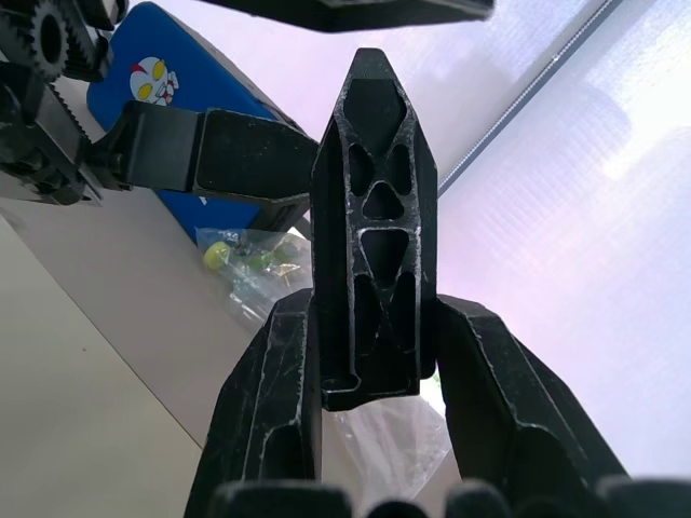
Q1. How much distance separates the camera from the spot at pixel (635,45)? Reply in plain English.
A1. About 75.2 centimeters from the camera.

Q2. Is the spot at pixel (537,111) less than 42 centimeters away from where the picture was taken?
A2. no

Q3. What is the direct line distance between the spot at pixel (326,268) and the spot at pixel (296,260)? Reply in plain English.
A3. Best guess: 44.8 centimeters.

